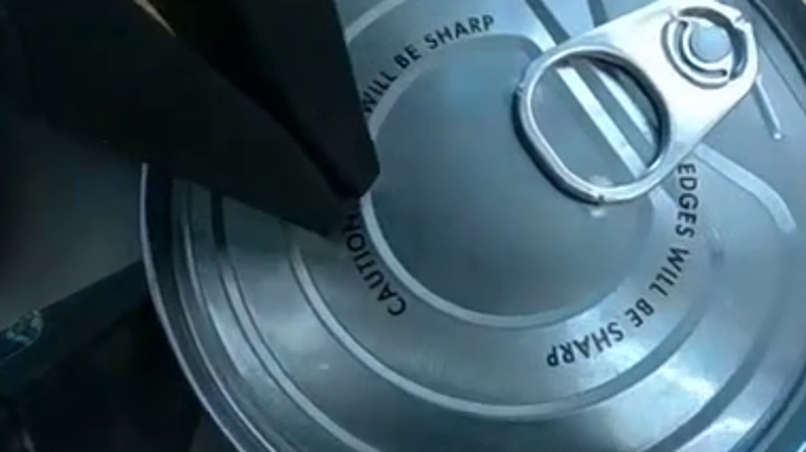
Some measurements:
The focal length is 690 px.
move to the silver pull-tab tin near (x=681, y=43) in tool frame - right 0.7 inches, up 1.5 inches and back 0.5 inches
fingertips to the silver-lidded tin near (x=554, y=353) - 1.3 inches
